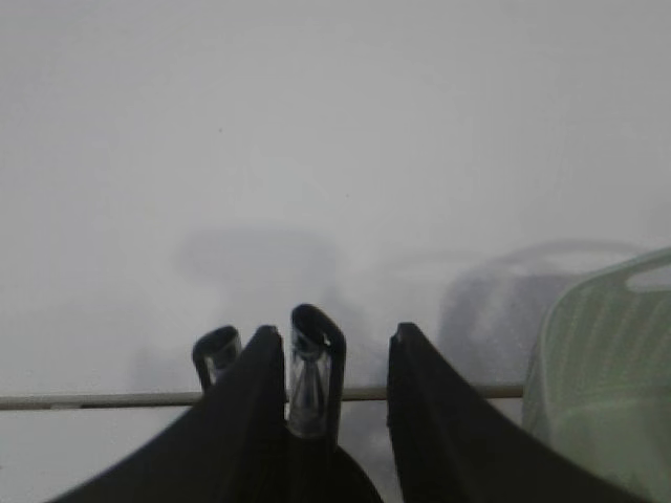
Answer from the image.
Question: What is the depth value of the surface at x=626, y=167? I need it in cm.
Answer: Around 31.6 cm.

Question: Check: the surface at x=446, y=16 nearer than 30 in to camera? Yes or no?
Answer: Yes.

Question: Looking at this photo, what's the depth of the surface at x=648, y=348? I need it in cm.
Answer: Around 21.1 cm.

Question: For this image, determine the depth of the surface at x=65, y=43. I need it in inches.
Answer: Around 18.3 in.

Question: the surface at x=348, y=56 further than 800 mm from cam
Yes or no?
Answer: No.

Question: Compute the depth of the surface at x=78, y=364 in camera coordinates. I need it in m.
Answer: Around 0.286 m.

